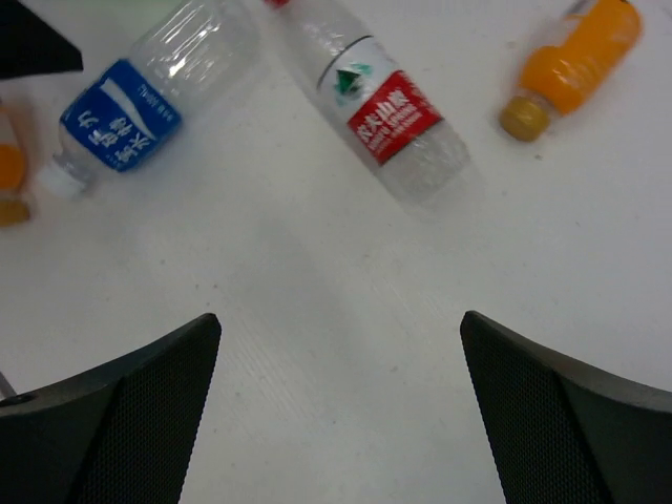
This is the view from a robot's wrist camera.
### Hey, is the red-labelled bottle at (391, 113) within 10 cm of your fingertips right now? (Y/N)
N

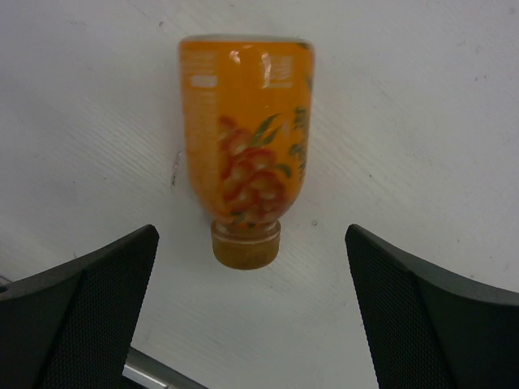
### Hey, is the short orange bottle at (243, 146) within 8 cm of your fingertips right now? (Y/N)
Y

